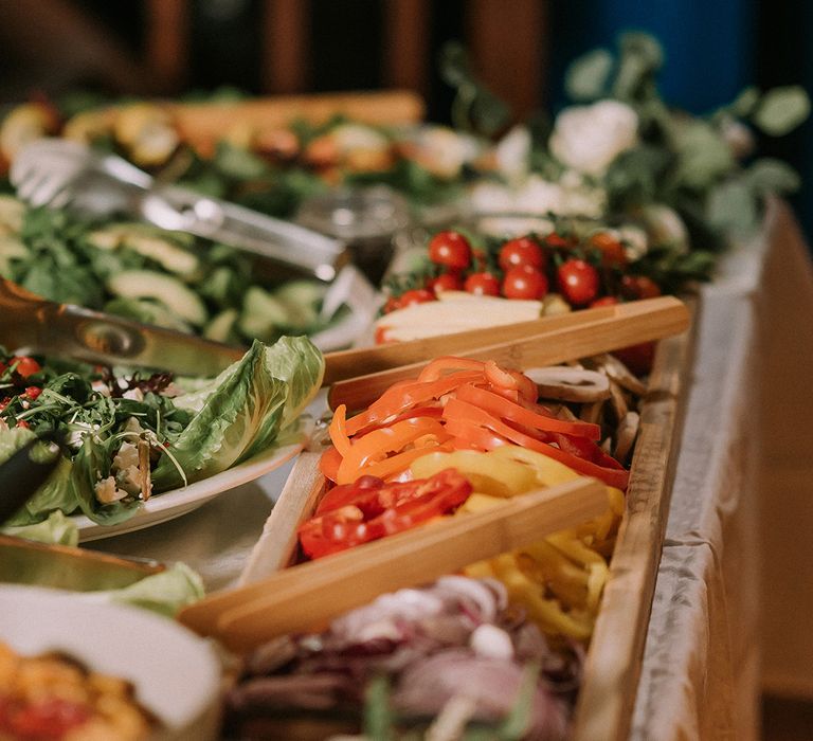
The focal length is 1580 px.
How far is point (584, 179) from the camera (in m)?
1.476
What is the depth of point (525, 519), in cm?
75.6
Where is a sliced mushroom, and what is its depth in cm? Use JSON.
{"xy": [570, 383], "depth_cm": 95.2}
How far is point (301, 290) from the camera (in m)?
1.257
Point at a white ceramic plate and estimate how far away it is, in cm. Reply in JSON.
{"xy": [195, 492], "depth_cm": 86.0}
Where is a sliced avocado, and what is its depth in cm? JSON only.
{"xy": [146, 246], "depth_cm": 121.2}
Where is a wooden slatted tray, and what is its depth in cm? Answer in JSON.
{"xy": [626, 559], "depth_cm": 79.8}
